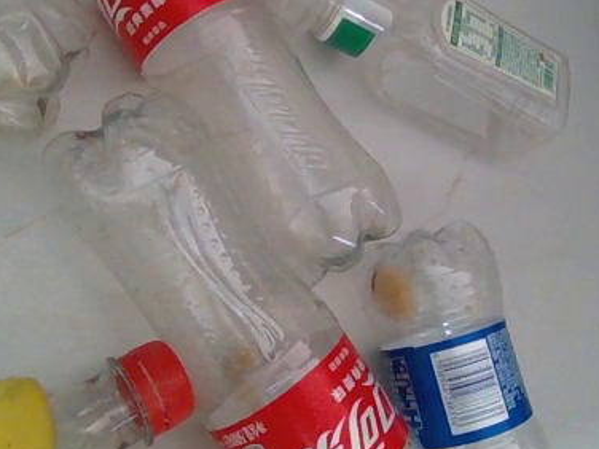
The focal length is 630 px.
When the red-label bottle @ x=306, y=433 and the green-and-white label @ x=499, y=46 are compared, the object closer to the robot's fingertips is the red-label bottle.
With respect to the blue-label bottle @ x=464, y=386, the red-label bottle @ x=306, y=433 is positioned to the left in the frame.
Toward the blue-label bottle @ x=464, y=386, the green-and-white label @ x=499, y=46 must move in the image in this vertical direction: down.
